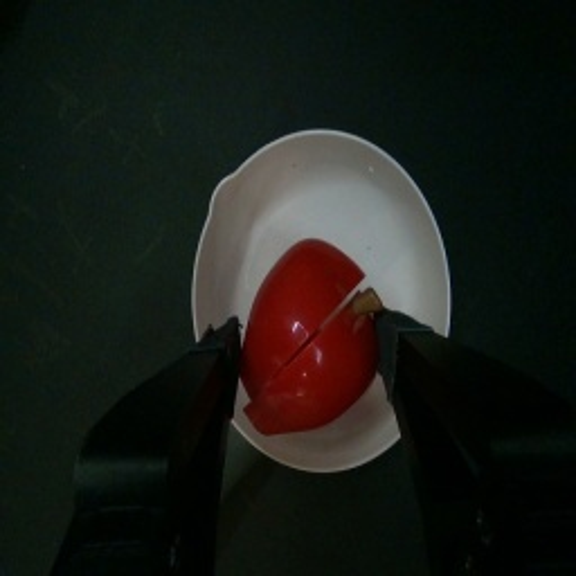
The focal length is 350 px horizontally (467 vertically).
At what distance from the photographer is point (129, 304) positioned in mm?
227

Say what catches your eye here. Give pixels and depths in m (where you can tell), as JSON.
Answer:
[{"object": "apple", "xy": [304, 338]}, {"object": "white disc", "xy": [282, 192], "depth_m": 0.217}]

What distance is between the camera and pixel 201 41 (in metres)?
0.231

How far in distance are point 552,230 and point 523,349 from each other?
2.32 inches

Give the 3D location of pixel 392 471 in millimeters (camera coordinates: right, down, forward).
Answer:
(63, 85, 214)

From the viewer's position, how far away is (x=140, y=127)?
0.231m

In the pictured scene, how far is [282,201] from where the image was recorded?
219 mm

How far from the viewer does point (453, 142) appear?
0.223 m

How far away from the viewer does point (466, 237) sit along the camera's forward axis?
8.69 inches

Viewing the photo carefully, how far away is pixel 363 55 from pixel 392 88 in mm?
25

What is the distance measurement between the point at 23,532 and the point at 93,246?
0.479 feet

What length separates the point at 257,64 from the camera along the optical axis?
0.229 m

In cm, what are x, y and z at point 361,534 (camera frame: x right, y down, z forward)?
(4.4, 11.4, 21.5)

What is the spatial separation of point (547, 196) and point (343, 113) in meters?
0.134

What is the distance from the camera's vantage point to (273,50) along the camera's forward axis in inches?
9.01
